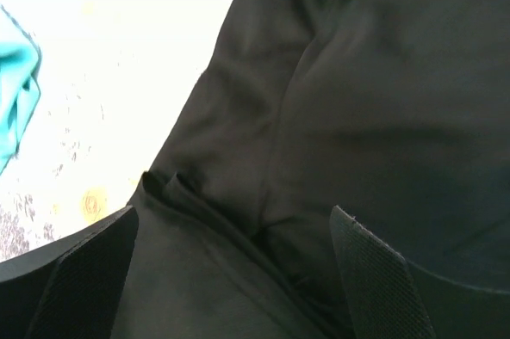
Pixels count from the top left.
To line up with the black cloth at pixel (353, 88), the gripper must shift right.
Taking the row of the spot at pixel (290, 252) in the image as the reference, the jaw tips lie above it.
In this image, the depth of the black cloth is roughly 18.5 centimeters.
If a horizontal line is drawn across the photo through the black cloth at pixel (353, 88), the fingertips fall below it.
